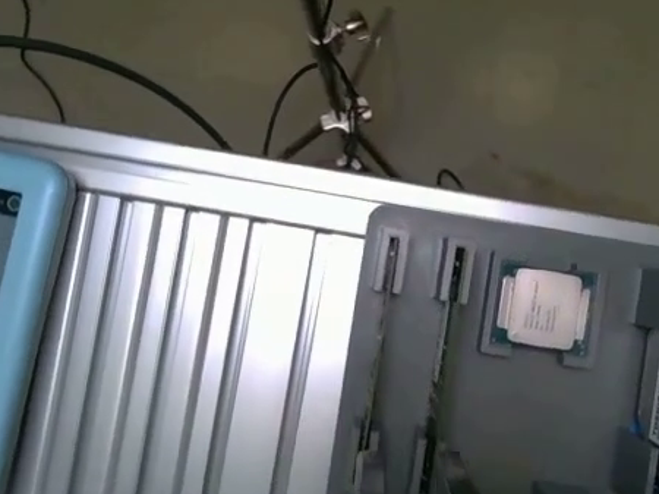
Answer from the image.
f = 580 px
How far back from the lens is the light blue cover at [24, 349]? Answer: about 0.321 m
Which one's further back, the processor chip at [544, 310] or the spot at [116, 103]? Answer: the spot at [116, 103]
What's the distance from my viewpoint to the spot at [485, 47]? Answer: about 1.200 m
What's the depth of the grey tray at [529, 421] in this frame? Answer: about 0.319 m
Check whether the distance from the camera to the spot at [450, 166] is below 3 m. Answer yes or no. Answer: yes
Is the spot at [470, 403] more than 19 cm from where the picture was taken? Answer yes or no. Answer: yes
